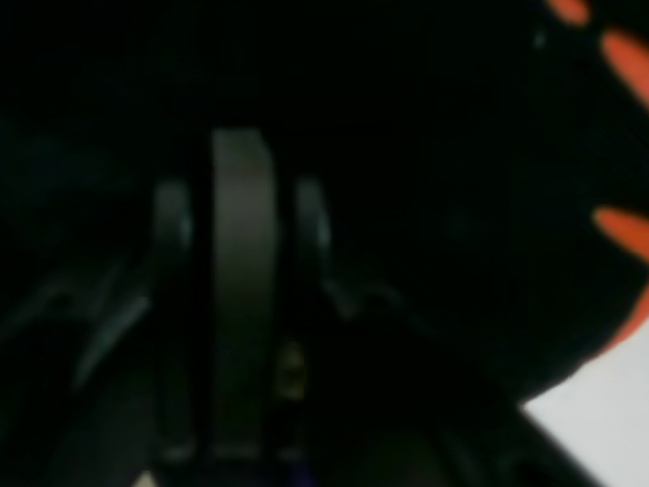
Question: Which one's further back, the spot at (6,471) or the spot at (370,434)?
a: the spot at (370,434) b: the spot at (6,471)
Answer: a

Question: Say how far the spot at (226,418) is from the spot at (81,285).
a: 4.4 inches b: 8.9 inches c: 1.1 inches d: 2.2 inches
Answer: c

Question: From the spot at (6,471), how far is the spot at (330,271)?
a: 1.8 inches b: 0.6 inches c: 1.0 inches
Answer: a

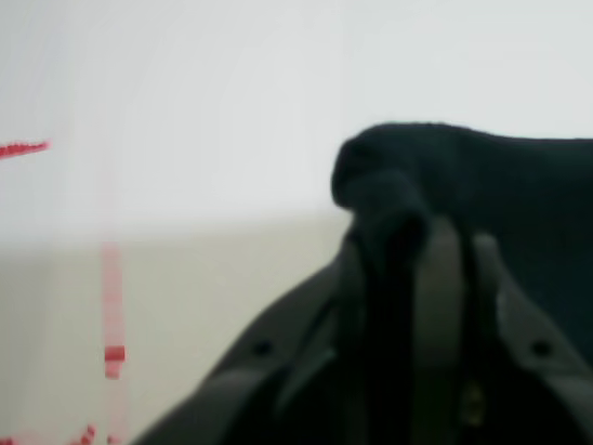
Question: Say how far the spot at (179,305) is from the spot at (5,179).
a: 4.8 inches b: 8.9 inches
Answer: a

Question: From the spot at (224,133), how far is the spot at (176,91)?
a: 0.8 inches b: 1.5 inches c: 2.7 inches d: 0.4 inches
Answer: b

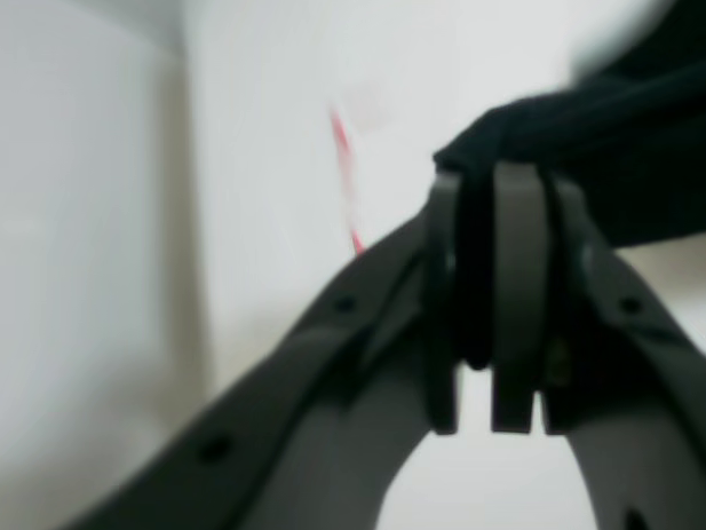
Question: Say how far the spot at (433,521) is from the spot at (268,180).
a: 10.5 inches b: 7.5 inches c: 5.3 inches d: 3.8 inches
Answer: a

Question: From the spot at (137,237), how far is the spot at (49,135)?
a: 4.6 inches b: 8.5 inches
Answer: a

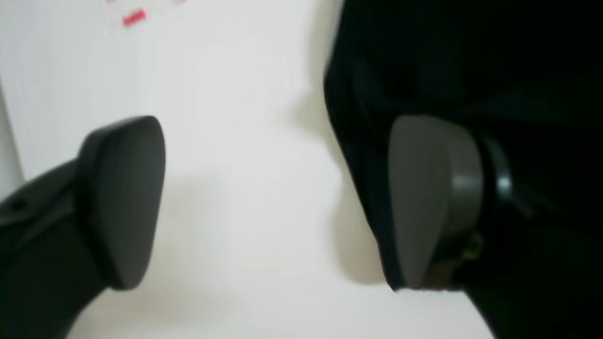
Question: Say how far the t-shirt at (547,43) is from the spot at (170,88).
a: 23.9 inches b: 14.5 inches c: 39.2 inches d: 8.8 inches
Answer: d

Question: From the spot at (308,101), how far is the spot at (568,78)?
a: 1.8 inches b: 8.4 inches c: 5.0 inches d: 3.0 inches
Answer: c

